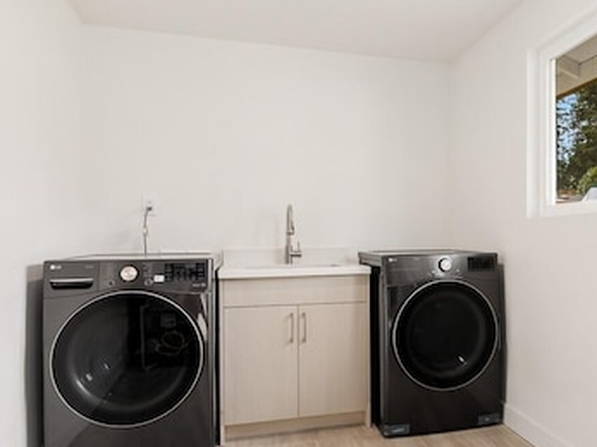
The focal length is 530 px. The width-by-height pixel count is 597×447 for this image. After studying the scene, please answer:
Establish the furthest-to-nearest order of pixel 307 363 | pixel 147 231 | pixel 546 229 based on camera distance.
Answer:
pixel 147 231 → pixel 307 363 → pixel 546 229

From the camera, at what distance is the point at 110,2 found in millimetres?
2959

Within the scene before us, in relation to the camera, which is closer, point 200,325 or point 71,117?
point 200,325

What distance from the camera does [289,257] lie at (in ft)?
10.8

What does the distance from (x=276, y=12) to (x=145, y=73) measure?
91cm

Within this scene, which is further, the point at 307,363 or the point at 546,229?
the point at 307,363

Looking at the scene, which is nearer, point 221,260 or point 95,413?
point 95,413

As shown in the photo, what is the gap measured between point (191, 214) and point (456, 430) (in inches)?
77.5

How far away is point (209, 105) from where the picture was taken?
3.40 m

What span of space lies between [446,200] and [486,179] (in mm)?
590

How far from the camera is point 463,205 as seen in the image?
3334 mm

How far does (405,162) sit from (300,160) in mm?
716

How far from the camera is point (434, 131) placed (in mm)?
3599

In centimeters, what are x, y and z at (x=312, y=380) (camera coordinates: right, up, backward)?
(8, -81, -278)

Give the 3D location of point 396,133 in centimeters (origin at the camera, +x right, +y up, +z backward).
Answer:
(67, 62, -356)

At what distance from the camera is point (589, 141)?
7.30 feet

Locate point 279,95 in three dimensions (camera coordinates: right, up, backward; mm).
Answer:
(-101, 813, -3456)

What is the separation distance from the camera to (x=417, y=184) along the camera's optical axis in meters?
3.57

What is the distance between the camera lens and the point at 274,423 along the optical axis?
2.79m

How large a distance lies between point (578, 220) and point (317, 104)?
1912 mm

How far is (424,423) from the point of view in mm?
2634

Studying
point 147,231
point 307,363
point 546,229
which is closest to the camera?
point 546,229

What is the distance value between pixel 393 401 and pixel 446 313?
0.52m
